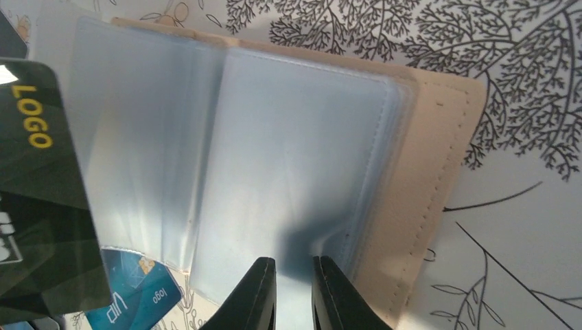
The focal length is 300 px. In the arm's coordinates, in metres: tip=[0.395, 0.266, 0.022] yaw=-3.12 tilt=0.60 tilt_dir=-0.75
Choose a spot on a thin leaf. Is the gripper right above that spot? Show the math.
Thin leaf: pixel (491, 313)
Going straight down, the gripper lands at: (300, 270)
Error right in the picture ≈ 0.054 m
Error up in the picture ≈ -0.007 m
Picture right, in the arm's axes = (cos(yaw), sin(yaw)) = (cos(-3.12), sin(-3.12)) = (-1.000, -0.022)
Picture up, in the arm's axes = (-sin(yaw), cos(yaw)) = (0.022, -1.000)
Move = error right · picture right + error up · picture up = 0.054 · (-1.000, -0.022) + (-0.007) · (0.022, -1.000) = (-0.054, 0.006) m
Target = tip + move = (0.395, 0.266) + (-0.054, 0.006) = (0.341, 0.272) m
Distance to move = √((-0.054)² + 0.006²) = 0.054 m
Lined up (within 0.02 m)? 0.054 ≥ 0.02, so no
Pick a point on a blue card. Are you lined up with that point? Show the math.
Blue card: pixel (146, 295)
Going straight down, the gripper lands at: (300, 270)
Error right in the picture ≈ -0.096 m
Error up in the picture ≈ -0.034 m
Picture right, in the arm's axes = (cos(yaw), sin(yaw)) = (cos(-3.12), sin(-3.12)) = (-1.000, -0.022)
Picture up, in the arm's axes = (-sin(yaw), cos(yaw)) = (0.022, -1.000)
Move = error right · picture right + error up · picture up = -0.096 · (-1.000, -0.022) + (-0.034) · (0.022, -1.000) = (0.095, 0.036) m
Target = tip + move = (0.395, 0.266) + (0.095, 0.036) = (0.490, 0.302) m
Distance to move = √(0.095² + 0.036²) = 0.102 m
Lined up (within 0.02 m)? 0.102 ≥ 0.02, so no
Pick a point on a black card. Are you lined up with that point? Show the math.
Black card: pixel (53, 278)
Going straight down, the gripper lands at: (300, 270)
Error right in the picture ≈ -0.066 m
Error up in the picture ≈ 0.000 m
Picture right, in the arm's axes = (cos(yaw), sin(yaw)) = (cos(-3.12), sin(-3.12)) = (-1.000, -0.022)
Picture up, in the arm's axes = (-sin(yaw), cos(yaw)) = (0.022, -1.000)
Move = error right · picture right + error up · picture up = -0.066 · (-1.000, -0.022) + 0.000 · (0.022, -1.000) = (0.066, 0.001) m
Target = tip + move = (0.395, 0.266) + (0.066, 0.001) = (0.461, 0.267) m
Distance to move = √(0.066² + 0.001²) = 0.066 m
Lined up (within 0.02 m)? 0.066 ≥ 0.02, so no
